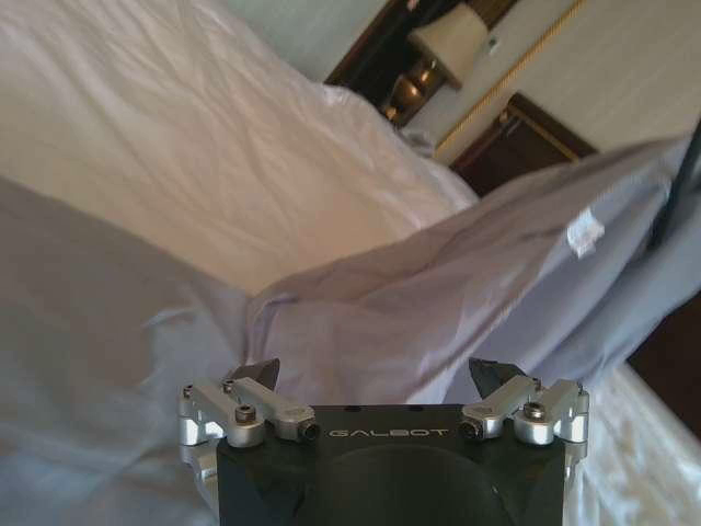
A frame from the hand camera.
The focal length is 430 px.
The 3D distance between the spot at [79, 69] and the spot at [403, 174] comes to 937 mm.
When the spot at [79, 69] and the spot at [102, 41] are compared by camera distance, the farther is the spot at [102, 41].
The z-distance from the camera to the spot at [374, 180] is 1032 mm.
The spot at [403, 174] has a depth from the camera of 1265 mm.
The range from the camera to the spot at [645, 421] is 958 mm.
In this photo, of the spot at [358, 239] and the spot at [230, 75], the more distant one is the spot at [230, 75].
